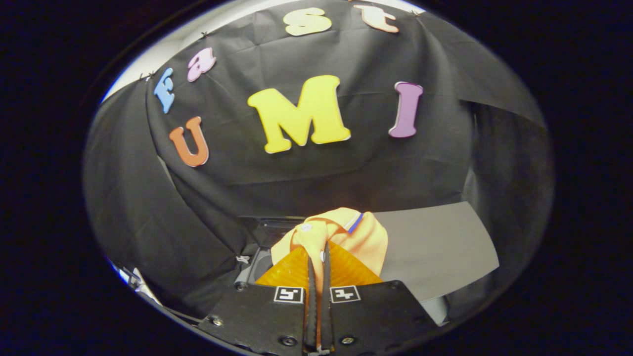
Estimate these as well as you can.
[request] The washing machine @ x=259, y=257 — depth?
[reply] The depth is 57 centimeters.
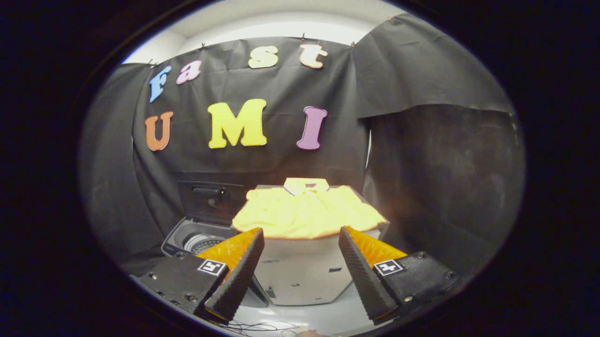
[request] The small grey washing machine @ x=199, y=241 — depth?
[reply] The depth is 50 centimeters.
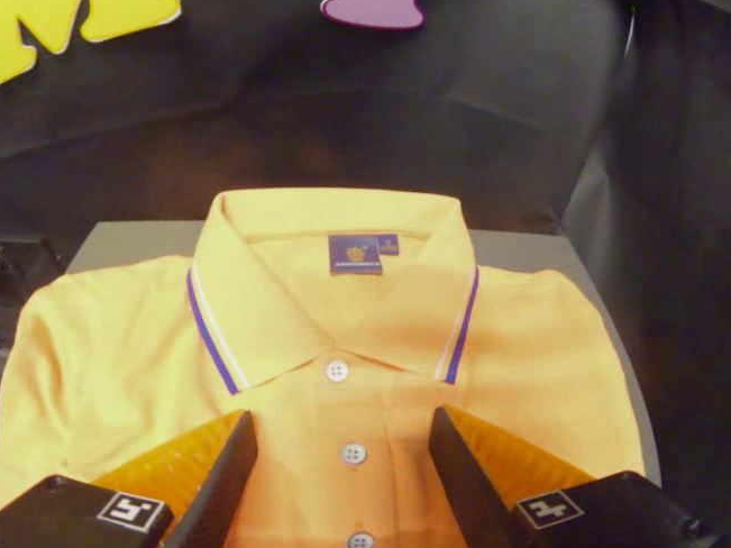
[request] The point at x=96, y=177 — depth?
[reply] The depth is 49 centimeters.
